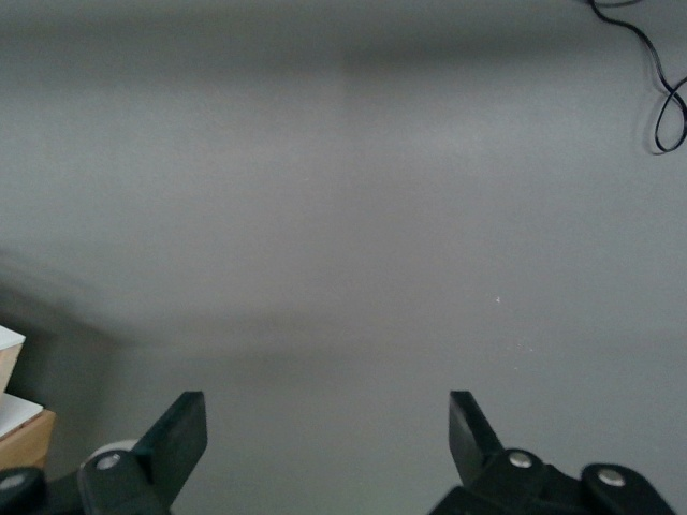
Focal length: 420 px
- As seen in the photo, which lies farther from the camera: the surface at [174, 482] or the surface at [58, 374]?
[A] the surface at [58, 374]
[B] the surface at [174, 482]
- [A] the surface at [58, 374]
- As seen in the photo, which lies farther from the camera: the surface at [130, 339] or the surface at [510, 174]?
[A] the surface at [130, 339]
[B] the surface at [510, 174]
- [A] the surface at [130, 339]
- As seen in the photo, which lies farther from the camera: the surface at [24, 363] or the surface at [552, 288]?
[A] the surface at [24, 363]
[B] the surface at [552, 288]
- [A] the surface at [24, 363]
